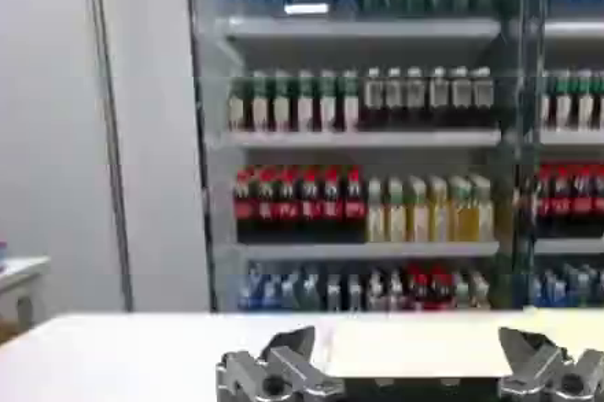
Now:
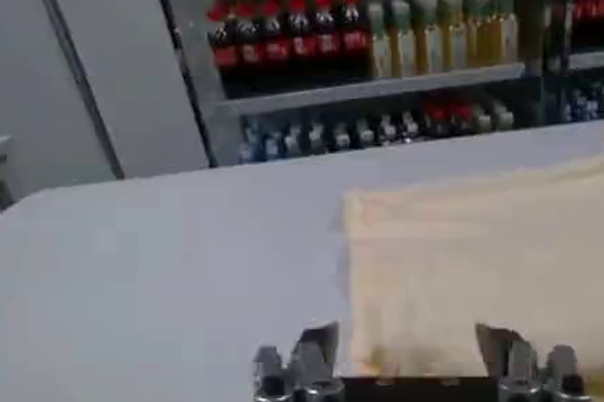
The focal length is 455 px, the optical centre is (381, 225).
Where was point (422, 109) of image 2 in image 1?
[408, 271]
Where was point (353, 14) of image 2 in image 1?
[355, 189]
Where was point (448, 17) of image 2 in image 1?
[434, 199]
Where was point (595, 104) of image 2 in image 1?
[562, 285]
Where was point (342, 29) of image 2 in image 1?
[345, 199]
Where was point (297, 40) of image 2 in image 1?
[305, 204]
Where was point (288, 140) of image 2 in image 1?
[285, 286]
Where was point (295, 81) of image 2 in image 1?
[299, 236]
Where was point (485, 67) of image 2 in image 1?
[465, 243]
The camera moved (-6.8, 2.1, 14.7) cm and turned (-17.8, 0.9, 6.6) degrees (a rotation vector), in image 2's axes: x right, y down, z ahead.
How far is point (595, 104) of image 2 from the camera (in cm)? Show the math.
Same point in image 1: (562, 285)
Lens distortion: small
With the camera's turn undone = (562, 285) rotated by (17.8, -0.9, -6.6) degrees = (554, 122)
Disparity in x = 554 - 595 = -41 px
Pixels from centre = 554 - 381 = 173 px
Depth = (focal length * move right - pixels from centre * move ahead) / disparity = (455 * (-6.8) - 173 * 14.7) / (-41) = (-3094 - 2543.1) / (-41) = -5637.1 / (-41) = 137.5 cm
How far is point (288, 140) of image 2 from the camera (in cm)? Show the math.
Same point in image 1: (285, 286)
Lens distortion: small
With the camera's turn undone = (285, 286) rotated by (17.8, -0.9, -6.6) degrees = (277, 155)
Disparity in y = 155 - 140 = 15 px
Pixels from centre = 155 - 225 = -70 px
Depth = (focal length * move down - pixels from centre * move ahead) / disparity = (455 * 2.1 - (-70) * 14.7) / 15 = (955.5 - (-1029)) / 15 = 1984.5 / 15 = 132.3 cm
